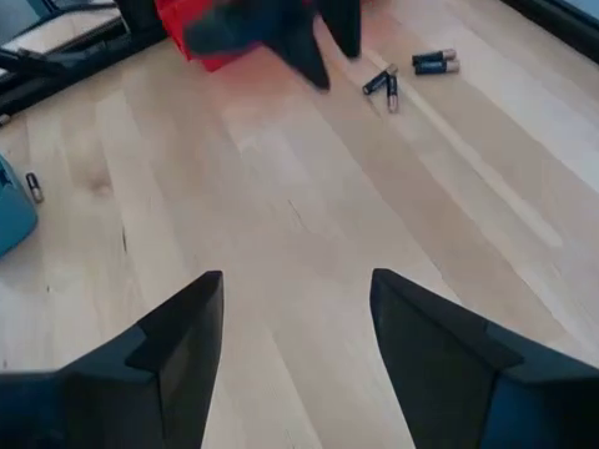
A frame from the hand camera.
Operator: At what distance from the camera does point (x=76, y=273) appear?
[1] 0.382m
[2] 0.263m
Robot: 1
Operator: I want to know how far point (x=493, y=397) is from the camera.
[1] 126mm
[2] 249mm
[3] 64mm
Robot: 3
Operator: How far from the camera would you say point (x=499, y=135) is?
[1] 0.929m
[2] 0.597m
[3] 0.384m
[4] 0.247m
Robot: 3
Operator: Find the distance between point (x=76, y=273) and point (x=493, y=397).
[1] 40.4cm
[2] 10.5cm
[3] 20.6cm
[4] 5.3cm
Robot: 1
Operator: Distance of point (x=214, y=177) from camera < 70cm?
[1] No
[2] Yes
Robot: 2
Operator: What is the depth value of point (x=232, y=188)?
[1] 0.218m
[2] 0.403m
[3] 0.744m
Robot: 2
